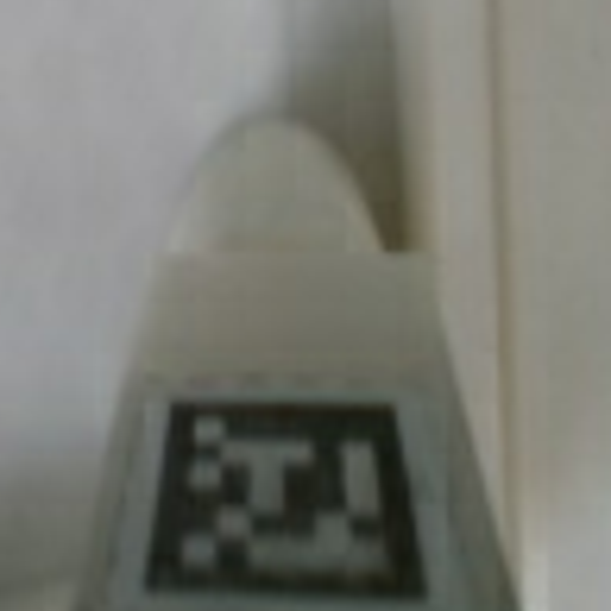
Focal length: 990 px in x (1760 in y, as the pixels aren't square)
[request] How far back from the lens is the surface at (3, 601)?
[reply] 14.6 cm
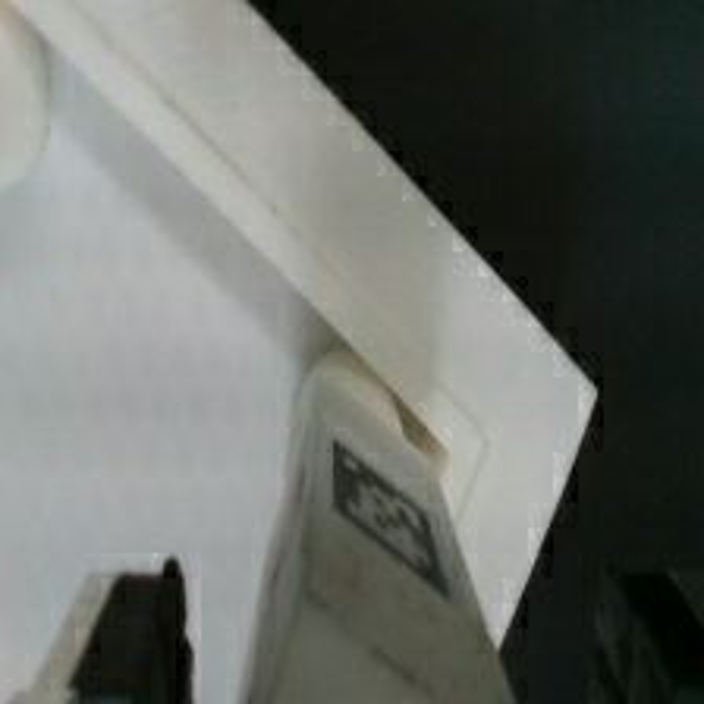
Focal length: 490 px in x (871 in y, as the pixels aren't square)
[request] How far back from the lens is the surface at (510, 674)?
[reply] 16.2 cm
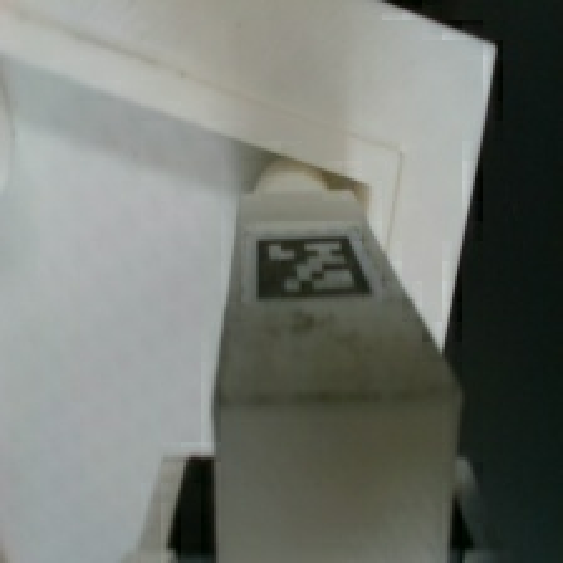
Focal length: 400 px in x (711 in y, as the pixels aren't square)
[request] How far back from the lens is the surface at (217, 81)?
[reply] 10.8 cm
